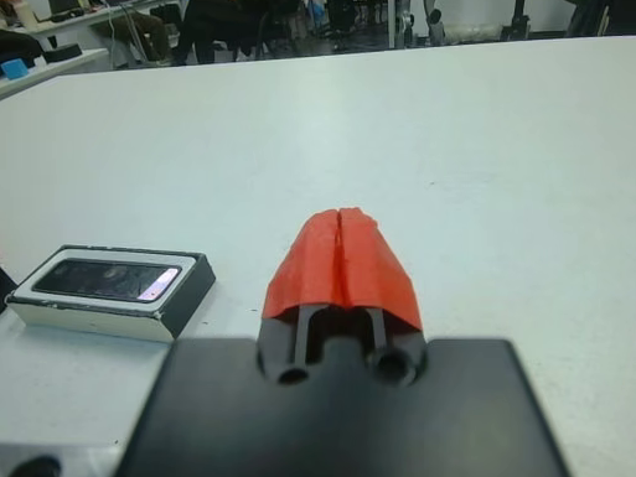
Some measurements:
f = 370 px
> Check which of the point at (65, 212) and the point at (120, 78) is farther from the camera. Tell me briefly.
The point at (120, 78), it's more distant.
> How far does the point at (141, 124) lie from the point of view of this shot in cm? Tell me briefly.
That's 50.1cm.
> Camera distance of the point at (460, 29) in cm? Tell me briefly.
The point at (460, 29) sits about 302.9cm away.
